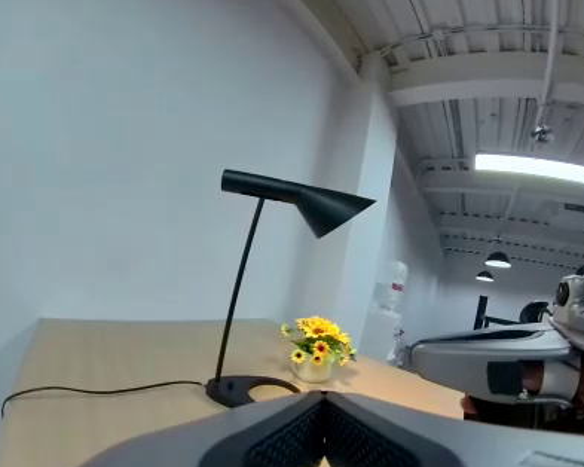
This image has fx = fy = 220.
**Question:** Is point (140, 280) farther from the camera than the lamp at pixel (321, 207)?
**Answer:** Yep

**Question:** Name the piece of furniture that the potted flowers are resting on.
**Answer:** A light wooden table

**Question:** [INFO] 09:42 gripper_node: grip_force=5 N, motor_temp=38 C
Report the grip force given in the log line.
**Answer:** 5 N

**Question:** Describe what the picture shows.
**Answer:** A black desk lamp and a small pot of yellow flowers stand on a light wooden table against a white wall, with a gripper at the bottom edge and robotic equipment in the room to the right.

